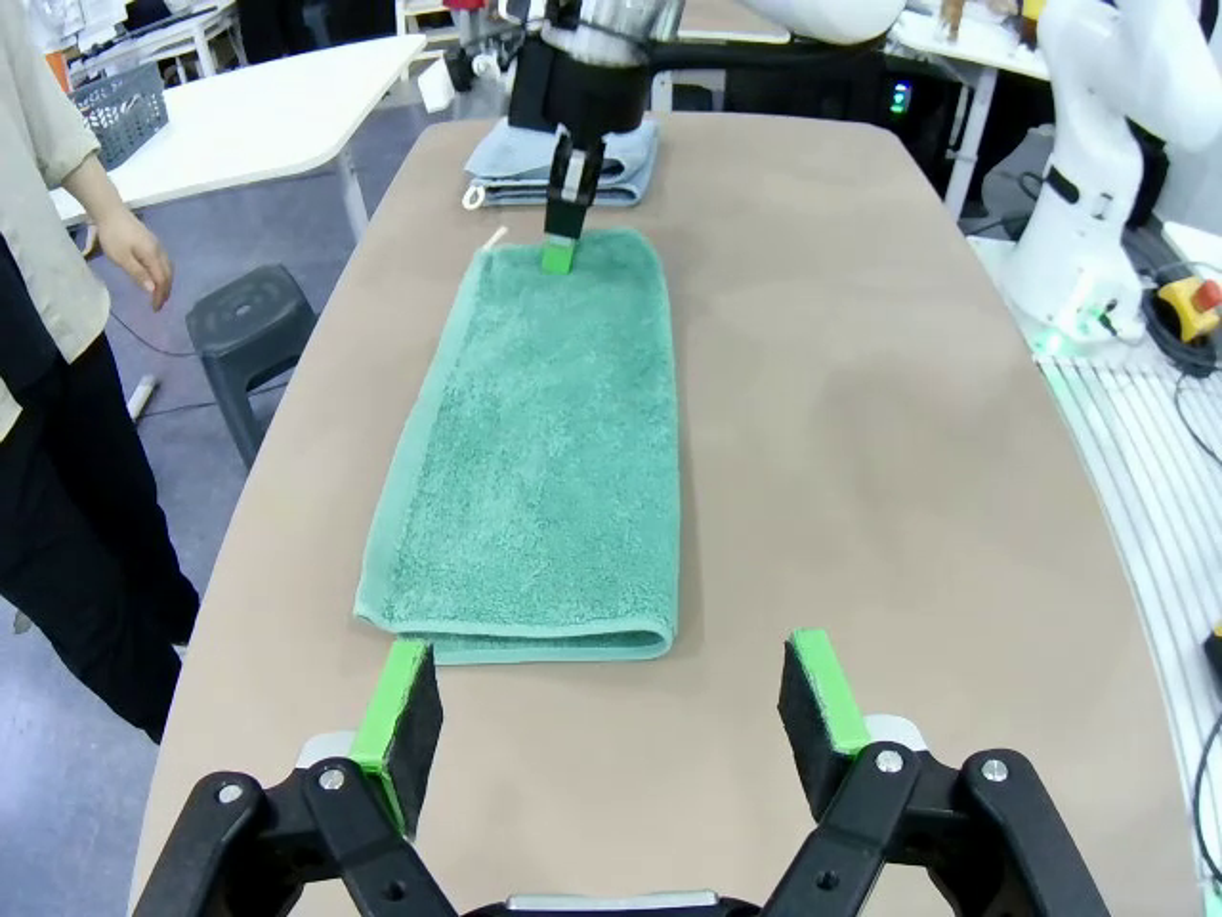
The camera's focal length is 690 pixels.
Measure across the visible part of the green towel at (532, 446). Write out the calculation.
Real span ≈ 18.2 cm
Opposite edges: (398, 446), (676, 446)
Apparent span = 676 - 398 = 278 px
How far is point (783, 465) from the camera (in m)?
0.433
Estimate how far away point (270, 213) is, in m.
2.440
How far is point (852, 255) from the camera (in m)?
0.582
